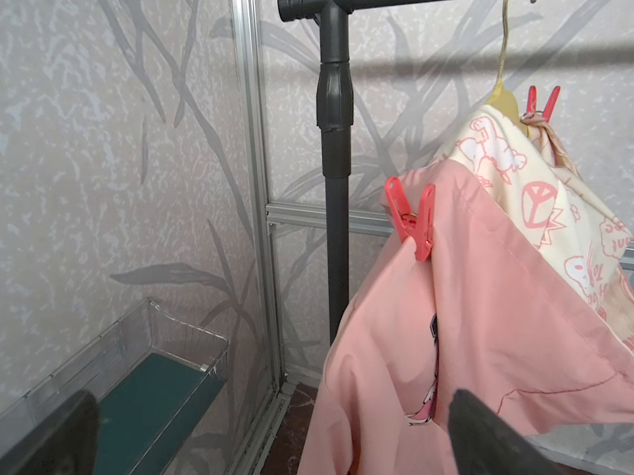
The red plastic clothespin at (413, 216) is located 17.9 cm from the end effector's fingertips.
I need to move sideways to line up with the smooth pink jacket at (488, 333), and the move is 15.7 cm right.
The smooth pink jacket at (488, 333) appears at a camera distance of 26.7 cm.
